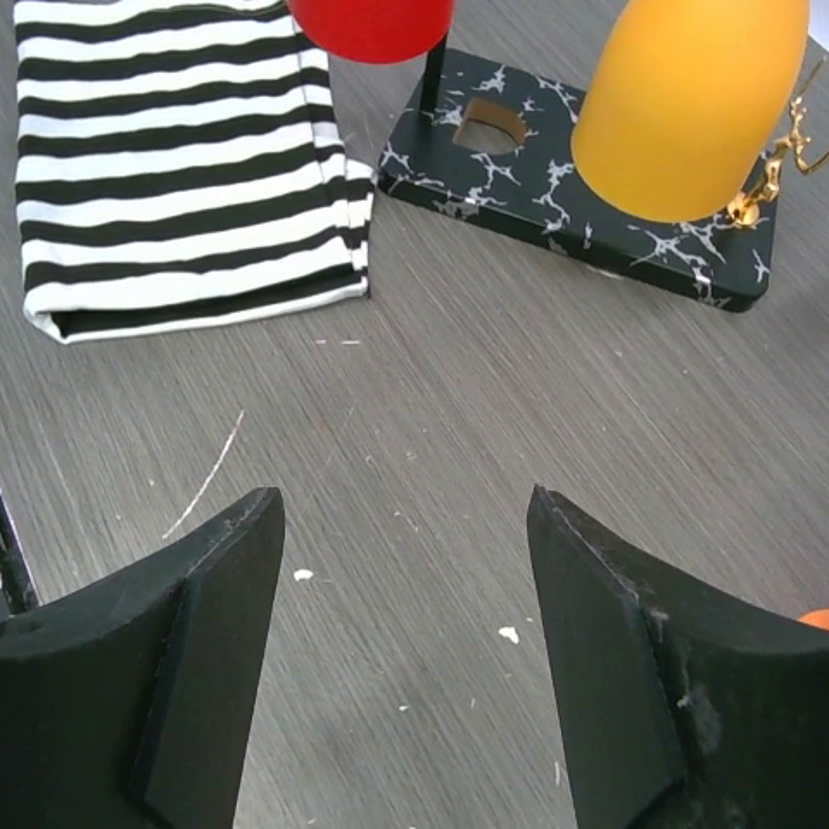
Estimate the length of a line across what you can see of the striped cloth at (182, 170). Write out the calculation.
Physical span ~ 21.6 cm
Endpoints: (17, 172), (370, 168)
Apparent span = sqrt((370 - 17)**2 + (172 - 168)**2) = 353 px
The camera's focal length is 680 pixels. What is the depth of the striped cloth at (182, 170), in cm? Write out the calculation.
Distance = focal length * physical span / apparent span = 680 * 21.6 / 353 = 41.6 cm
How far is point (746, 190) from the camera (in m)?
0.458
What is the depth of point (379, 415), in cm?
37.9
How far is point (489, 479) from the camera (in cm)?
36.9
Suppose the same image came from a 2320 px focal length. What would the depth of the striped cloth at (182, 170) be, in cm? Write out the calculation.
Distance = focal length * physical span / apparent span = 2320 * 21.6 / 353 = 142.0 cm
